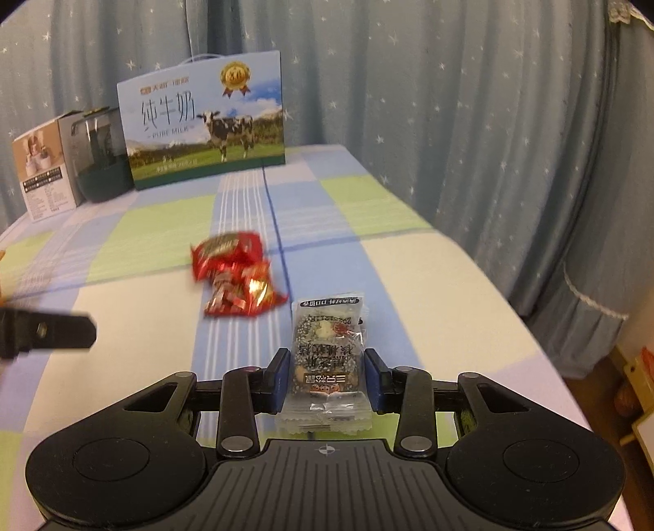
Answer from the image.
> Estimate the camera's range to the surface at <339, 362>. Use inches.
5.3 in
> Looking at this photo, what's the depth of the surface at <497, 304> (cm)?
22.3 cm
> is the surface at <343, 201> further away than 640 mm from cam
no
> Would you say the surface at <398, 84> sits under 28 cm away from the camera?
no
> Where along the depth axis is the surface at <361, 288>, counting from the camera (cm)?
24.1 cm
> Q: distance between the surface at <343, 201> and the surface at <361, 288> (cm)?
16.3 cm
